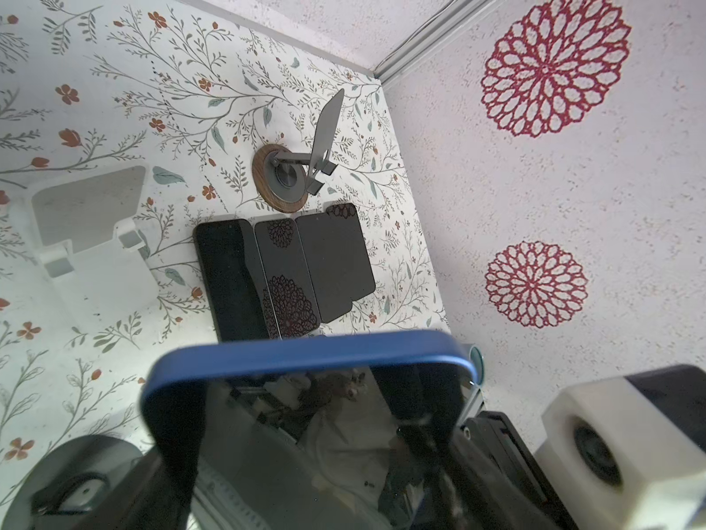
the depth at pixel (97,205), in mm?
About 168 millimeters.
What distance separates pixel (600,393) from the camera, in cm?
About 11.3 centimeters.
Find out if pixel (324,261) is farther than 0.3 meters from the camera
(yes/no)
Yes.
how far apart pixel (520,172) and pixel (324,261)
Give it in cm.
About 45.4 centimeters.
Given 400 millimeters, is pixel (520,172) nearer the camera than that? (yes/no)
No.
